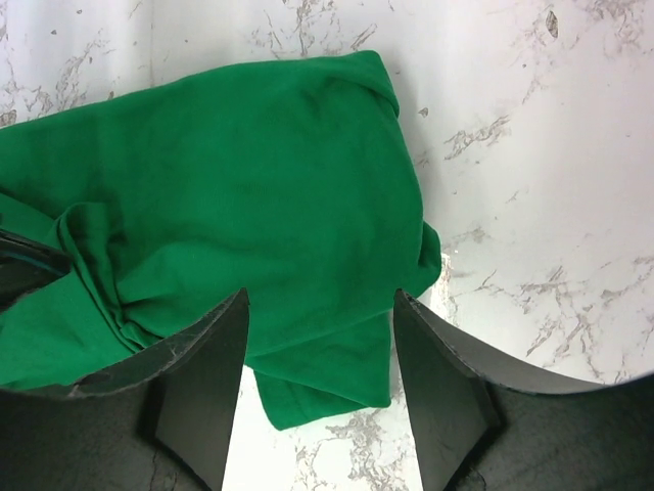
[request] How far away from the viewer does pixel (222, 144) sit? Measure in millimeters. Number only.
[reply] 228
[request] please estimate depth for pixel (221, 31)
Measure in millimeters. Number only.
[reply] 245
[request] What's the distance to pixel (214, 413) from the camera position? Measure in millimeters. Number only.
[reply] 102
